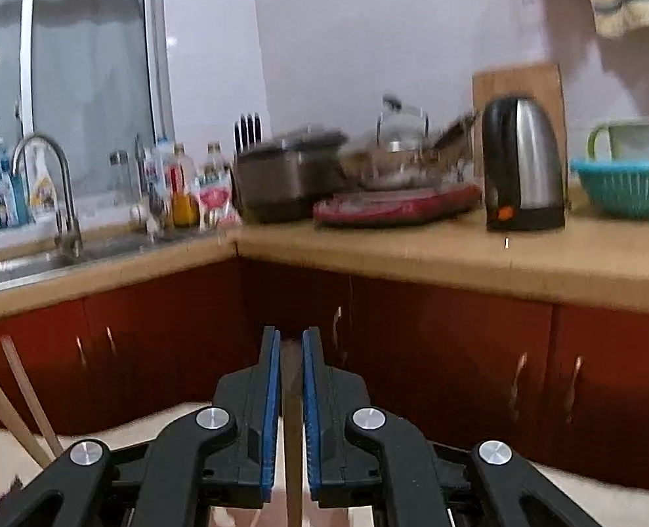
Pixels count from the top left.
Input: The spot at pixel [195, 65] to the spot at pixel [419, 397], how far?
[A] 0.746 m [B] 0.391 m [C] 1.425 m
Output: C
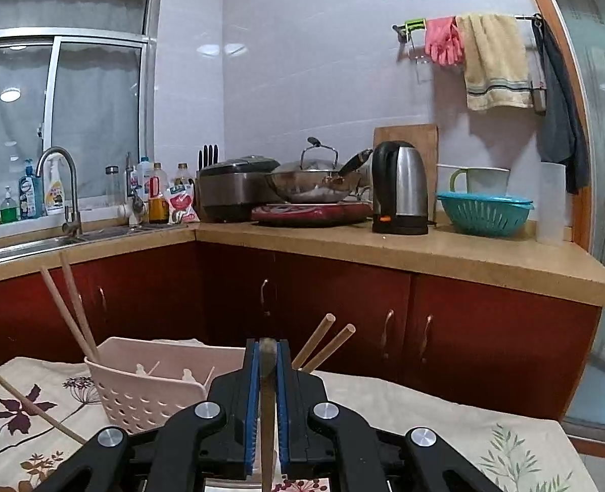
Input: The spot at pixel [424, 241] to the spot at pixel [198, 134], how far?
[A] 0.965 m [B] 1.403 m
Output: B
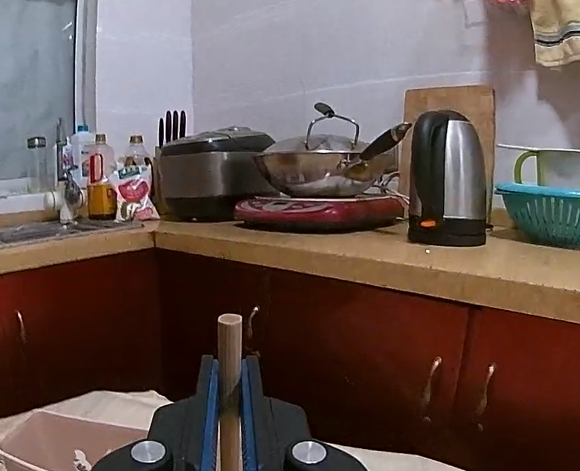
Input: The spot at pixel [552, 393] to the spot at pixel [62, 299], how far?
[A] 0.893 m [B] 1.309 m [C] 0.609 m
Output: A
